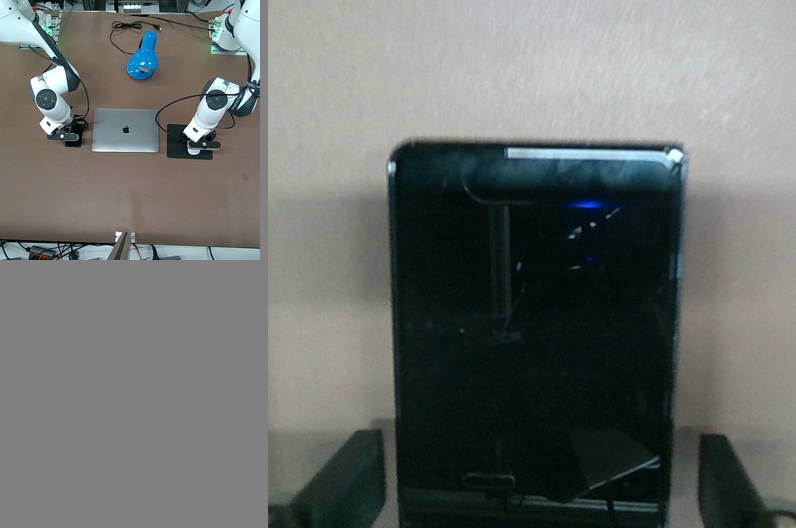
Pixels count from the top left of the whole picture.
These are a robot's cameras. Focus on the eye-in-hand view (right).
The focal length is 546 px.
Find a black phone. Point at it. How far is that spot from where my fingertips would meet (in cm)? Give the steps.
Where the fingertips would meet: at (547, 446), depth: about 16.4 cm
Black phone: at (535, 331), depth: about 13.2 cm
Forward = object depth - fingertip depth = 13.2 - 16.4 = -3.2 cm
Right of the fingertips: about -0.1 cm
Down from the fingertips: about -4.0 cm
Total distance = sqrt(forward^2 + right^2 + down^2) = sqrt((-3.2)^2 + (-0.1)^2 + (-4.0)^2) = 5.1 cm
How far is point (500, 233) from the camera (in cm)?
12.9
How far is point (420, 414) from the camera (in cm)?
13.7
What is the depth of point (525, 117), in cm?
13.6
